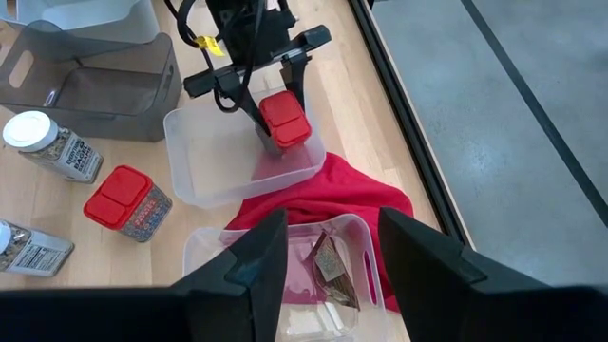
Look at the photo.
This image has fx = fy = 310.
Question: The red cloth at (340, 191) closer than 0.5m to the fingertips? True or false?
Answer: true

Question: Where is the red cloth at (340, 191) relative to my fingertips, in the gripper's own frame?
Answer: right by 0.037m; down by 0.104m; forward by 0.255m

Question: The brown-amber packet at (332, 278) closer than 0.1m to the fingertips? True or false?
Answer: false

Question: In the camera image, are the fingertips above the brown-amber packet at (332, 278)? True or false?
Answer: true

